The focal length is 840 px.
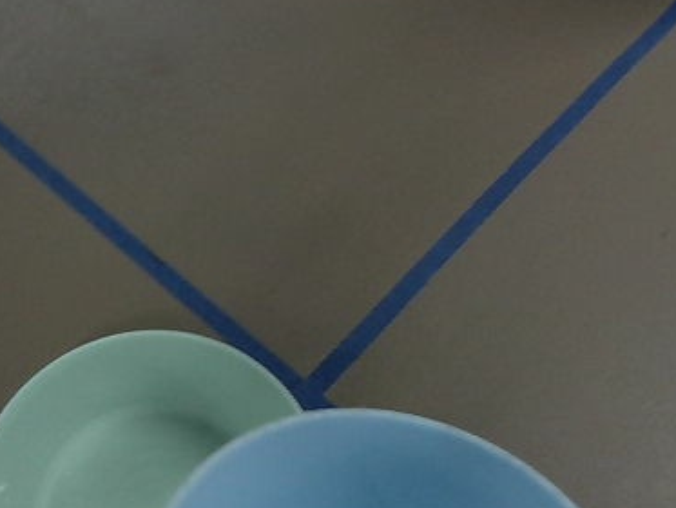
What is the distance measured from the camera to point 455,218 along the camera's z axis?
0.41 metres

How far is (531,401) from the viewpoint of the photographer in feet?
1.19

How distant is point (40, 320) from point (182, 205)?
86 millimetres

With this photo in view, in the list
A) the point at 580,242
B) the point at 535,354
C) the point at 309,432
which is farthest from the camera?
the point at 580,242

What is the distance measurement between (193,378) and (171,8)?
0.779 ft

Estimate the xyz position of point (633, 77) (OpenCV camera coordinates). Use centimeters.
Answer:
(16.1, -9.6, 47.6)

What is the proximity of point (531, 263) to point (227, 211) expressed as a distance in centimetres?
14.6

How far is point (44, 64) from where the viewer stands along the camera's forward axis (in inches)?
17.16

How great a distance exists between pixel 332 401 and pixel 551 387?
9.6cm

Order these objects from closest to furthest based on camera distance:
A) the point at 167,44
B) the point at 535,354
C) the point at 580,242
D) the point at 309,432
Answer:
the point at 309,432 < the point at 535,354 < the point at 580,242 < the point at 167,44

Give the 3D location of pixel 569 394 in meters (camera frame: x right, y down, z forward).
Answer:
(0.100, 0.061, 0.367)

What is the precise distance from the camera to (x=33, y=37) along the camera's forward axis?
17.53 inches

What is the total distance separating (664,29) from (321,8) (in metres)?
0.20

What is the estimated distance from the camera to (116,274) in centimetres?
37.4

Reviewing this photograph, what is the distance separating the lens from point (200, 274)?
0.38m

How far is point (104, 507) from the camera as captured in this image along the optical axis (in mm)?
312

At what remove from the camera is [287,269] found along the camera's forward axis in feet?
1.26

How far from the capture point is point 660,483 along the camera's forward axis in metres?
0.35

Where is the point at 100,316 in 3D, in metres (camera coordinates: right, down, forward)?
(-0.105, 0.027, 0.362)

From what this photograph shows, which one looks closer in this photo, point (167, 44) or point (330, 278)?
point (330, 278)

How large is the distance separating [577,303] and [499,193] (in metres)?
0.07

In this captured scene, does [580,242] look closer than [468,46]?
Yes

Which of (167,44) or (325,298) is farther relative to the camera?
(167,44)
